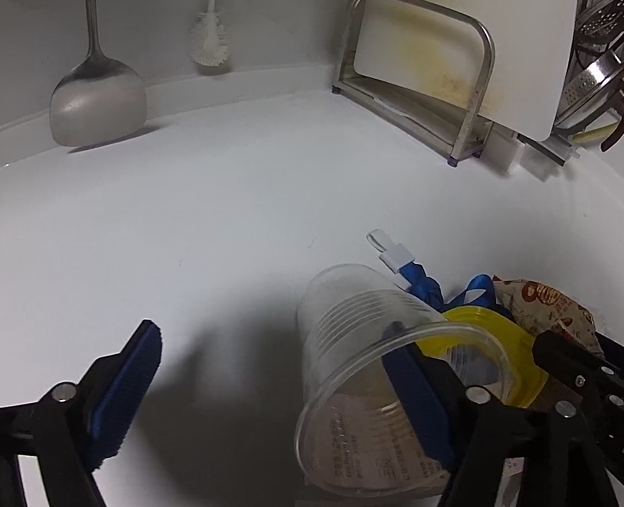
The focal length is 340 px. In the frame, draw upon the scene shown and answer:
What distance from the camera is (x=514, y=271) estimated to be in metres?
0.253

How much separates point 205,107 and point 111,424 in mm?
373

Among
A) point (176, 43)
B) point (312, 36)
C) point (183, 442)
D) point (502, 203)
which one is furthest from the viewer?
point (312, 36)

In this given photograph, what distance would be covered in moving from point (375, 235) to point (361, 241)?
13 mm

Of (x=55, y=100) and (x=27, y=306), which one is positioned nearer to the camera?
(x=27, y=306)

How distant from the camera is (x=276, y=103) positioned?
1.303ft

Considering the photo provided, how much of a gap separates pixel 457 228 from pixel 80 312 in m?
0.290

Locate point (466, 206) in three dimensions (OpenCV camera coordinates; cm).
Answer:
(15.2, -4.3, 30.5)

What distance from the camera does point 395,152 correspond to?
1.165 feet

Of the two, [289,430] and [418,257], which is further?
[418,257]

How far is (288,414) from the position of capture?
150 mm

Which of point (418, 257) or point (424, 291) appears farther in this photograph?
point (418, 257)

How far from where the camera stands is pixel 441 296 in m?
0.207

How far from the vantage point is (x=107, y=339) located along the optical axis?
15.4cm

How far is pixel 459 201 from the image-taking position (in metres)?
0.309

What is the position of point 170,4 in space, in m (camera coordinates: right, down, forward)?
(-0.136, -0.253, 0.251)

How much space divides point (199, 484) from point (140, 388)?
70mm

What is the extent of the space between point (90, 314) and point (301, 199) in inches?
6.93

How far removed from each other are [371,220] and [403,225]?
2.7cm

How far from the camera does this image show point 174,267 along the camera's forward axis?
197 millimetres

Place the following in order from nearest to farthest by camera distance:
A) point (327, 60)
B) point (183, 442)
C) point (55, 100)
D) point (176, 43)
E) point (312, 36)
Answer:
point (183, 442) → point (55, 100) → point (176, 43) → point (312, 36) → point (327, 60)

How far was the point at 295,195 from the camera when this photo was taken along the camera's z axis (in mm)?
267

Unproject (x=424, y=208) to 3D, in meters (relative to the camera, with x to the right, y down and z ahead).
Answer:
(0.101, -0.039, 0.289)
